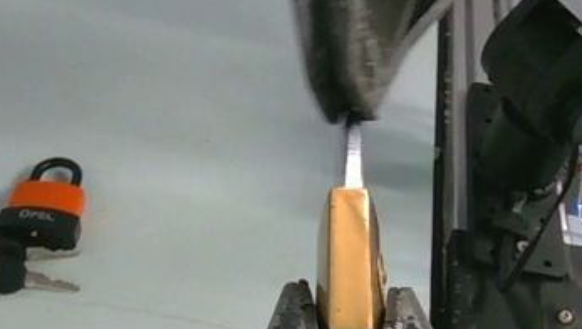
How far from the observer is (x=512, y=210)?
1.685ft

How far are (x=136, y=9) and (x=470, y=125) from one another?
30.2 cm

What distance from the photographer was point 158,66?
1.967 feet

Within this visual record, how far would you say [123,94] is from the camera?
57.1 cm

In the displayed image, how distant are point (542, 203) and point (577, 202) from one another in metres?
0.042

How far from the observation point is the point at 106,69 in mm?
586

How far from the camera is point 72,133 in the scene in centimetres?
53.5

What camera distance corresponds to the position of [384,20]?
0.543 ft

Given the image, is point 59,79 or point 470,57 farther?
point 470,57

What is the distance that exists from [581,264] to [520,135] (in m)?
0.104

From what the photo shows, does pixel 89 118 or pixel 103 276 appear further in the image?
pixel 89 118

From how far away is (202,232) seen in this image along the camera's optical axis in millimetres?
487

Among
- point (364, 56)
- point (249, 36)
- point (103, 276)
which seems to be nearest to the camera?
point (364, 56)

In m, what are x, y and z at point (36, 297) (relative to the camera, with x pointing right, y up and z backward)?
(-0.149, -0.079, -0.438)

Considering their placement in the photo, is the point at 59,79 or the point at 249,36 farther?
the point at 249,36

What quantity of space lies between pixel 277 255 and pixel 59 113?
19.6 centimetres

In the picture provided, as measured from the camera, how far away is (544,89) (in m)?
0.446

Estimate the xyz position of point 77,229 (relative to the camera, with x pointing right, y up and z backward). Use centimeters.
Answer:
(-12.9, -4.0, -45.5)

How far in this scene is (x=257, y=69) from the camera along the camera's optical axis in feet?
2.010

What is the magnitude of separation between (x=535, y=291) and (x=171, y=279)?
0.243 m

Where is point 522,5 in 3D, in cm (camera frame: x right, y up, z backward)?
(15.3, 10.4, -46.8)

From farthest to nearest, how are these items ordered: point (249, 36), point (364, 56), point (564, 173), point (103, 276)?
point (249, 36), point (564, 173), point (103, 276), point (364, 56)
